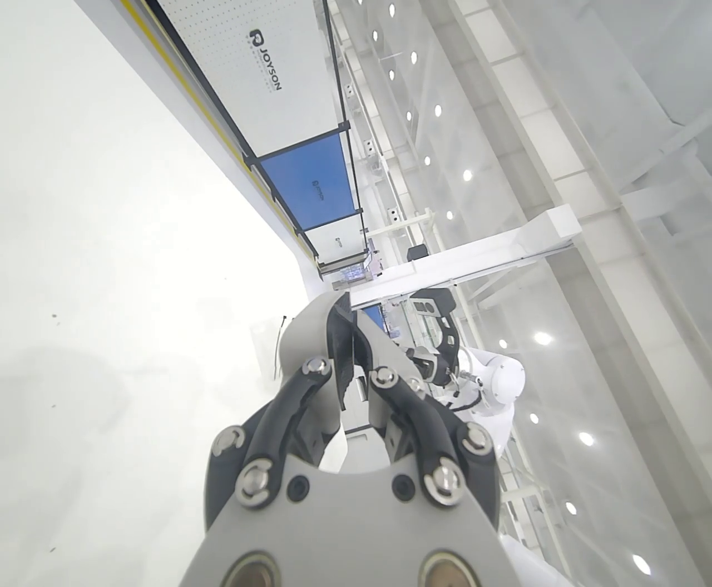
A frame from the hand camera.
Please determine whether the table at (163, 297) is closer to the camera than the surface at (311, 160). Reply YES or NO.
YES
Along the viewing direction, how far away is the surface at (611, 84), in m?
The surface at (611, 84) sits about 2.096m away.
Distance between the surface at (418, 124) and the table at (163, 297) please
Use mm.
Estimated: 5900mm.
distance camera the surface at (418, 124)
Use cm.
That's 475.6cm.
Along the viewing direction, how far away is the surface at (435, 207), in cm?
Looks like 511.3cm.
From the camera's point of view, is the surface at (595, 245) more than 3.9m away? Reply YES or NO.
NO
